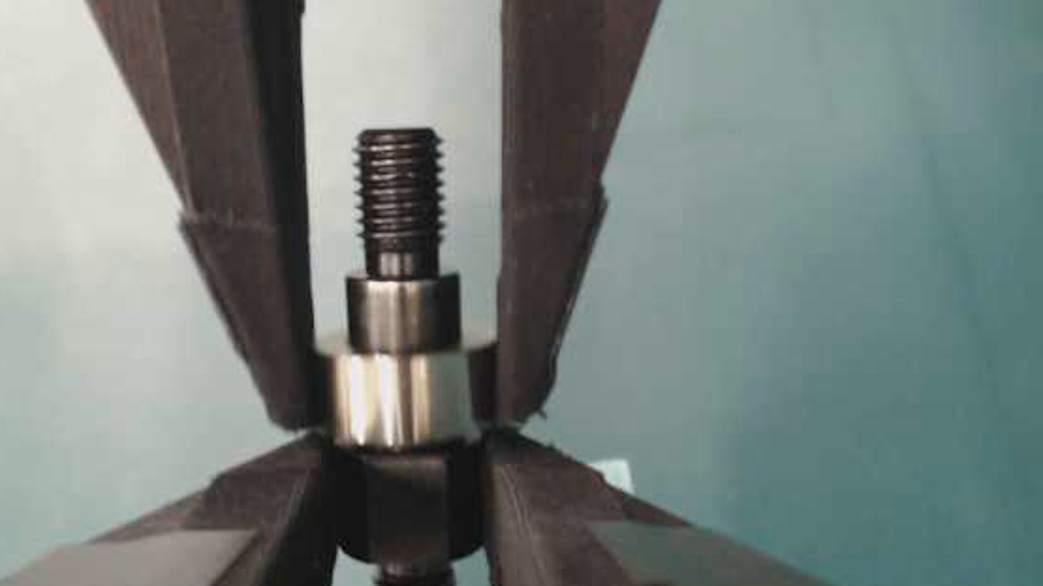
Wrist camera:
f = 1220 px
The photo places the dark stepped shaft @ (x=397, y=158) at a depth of 6.0 in.
